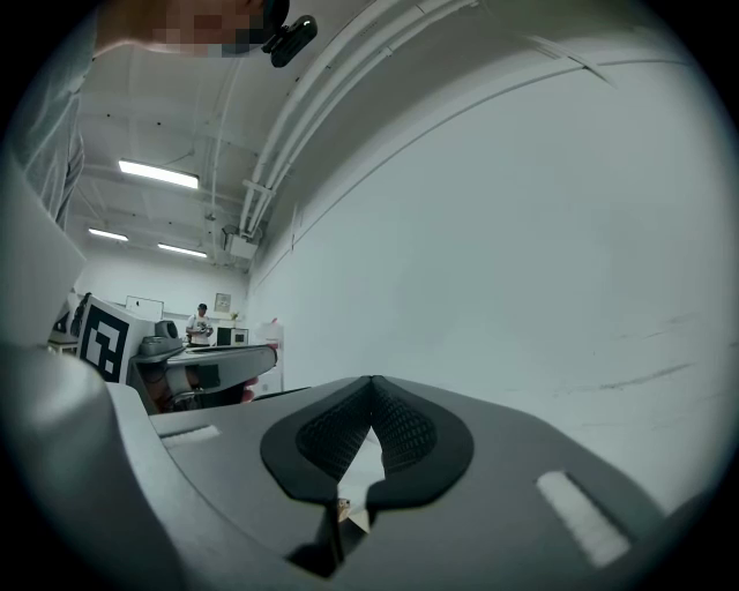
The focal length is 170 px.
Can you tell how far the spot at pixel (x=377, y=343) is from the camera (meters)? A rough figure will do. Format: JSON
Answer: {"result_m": 0.68}
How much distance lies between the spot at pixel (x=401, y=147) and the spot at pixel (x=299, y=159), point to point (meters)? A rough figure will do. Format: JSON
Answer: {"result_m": 2.23}
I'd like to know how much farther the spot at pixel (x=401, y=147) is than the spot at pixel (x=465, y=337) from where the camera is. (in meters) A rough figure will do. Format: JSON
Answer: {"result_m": 0.33}
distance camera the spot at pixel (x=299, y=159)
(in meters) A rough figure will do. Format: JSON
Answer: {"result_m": 2.14}
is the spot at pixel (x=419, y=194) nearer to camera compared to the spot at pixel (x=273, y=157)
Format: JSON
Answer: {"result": true}
